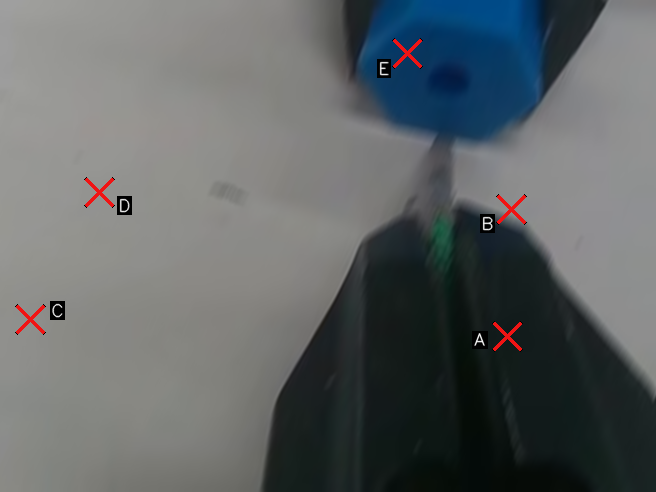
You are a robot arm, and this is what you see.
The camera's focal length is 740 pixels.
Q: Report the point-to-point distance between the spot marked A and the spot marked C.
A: Approximately 77 millimetres.
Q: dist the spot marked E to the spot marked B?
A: Approximately 33 millimetres.
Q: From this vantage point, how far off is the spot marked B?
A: Approximately 129 millimetres.
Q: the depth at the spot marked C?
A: Approximately 115 millimetres.
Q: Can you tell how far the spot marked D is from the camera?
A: Approximately 127 millimetres.
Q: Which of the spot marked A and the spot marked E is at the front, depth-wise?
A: The spot marked A.
